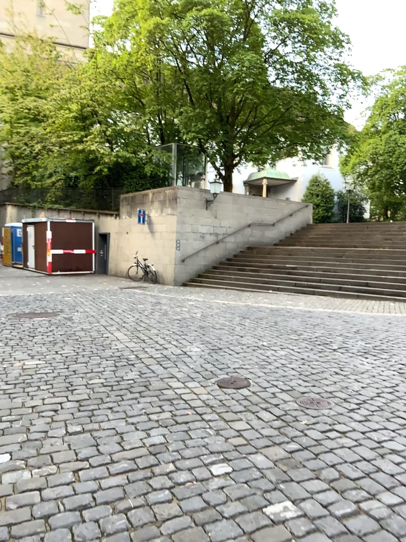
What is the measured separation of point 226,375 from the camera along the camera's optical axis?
14.5 ft

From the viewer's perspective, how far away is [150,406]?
352 cm

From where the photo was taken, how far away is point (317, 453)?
275cm

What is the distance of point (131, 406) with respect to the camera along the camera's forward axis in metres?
3.51

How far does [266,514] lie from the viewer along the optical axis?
2.12 meters

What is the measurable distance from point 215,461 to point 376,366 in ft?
8.85

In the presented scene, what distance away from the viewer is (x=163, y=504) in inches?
86.5

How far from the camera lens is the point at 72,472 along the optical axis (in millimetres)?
2498

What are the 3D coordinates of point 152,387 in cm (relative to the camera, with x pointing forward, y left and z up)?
(400, 46, -104)

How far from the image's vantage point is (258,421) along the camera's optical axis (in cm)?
325

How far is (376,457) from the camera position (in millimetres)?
2697

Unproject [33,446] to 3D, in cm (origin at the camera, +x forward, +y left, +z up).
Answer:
(281, 105, -110)

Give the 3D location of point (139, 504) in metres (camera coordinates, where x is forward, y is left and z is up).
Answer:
(2.20, 0.31, -1.14)

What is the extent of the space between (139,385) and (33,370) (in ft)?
3.85
